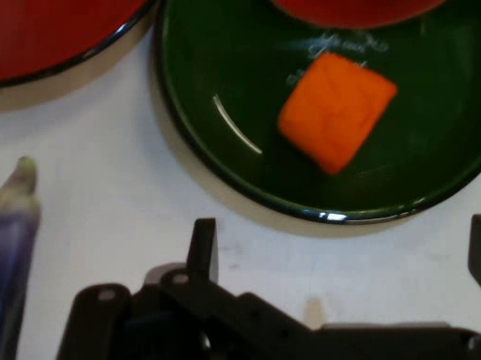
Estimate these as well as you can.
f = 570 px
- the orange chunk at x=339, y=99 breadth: 0.05m
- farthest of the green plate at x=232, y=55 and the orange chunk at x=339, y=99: the green plate
